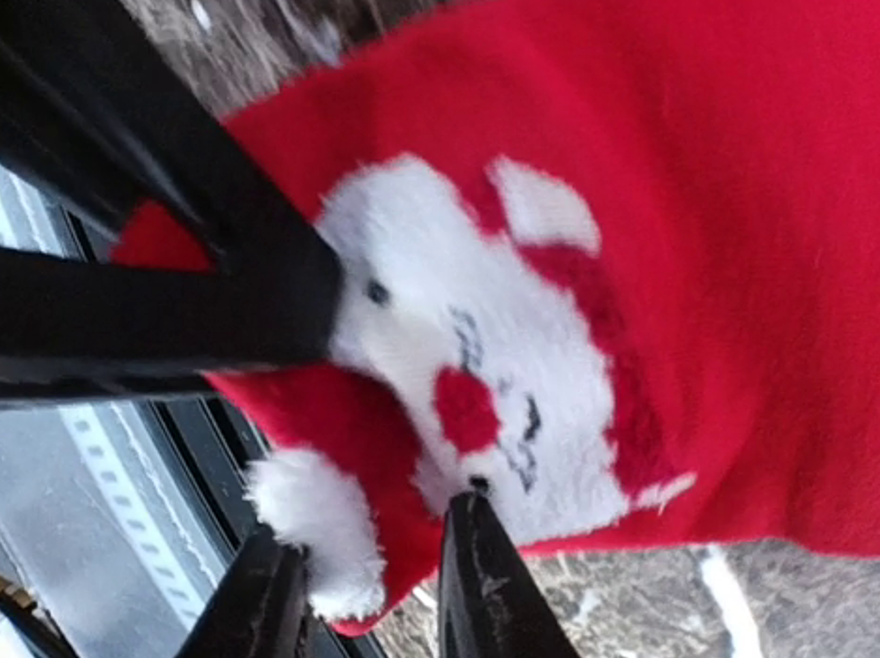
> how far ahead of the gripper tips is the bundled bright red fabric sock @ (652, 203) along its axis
13 mm
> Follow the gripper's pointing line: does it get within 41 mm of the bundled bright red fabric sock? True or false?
False
